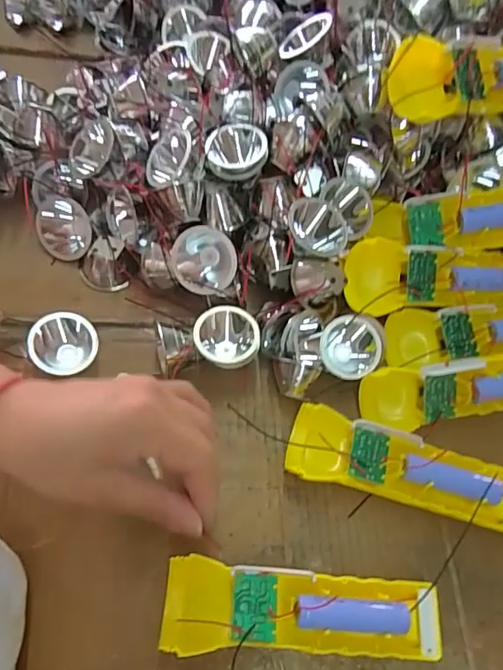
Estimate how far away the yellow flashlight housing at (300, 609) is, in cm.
28.8
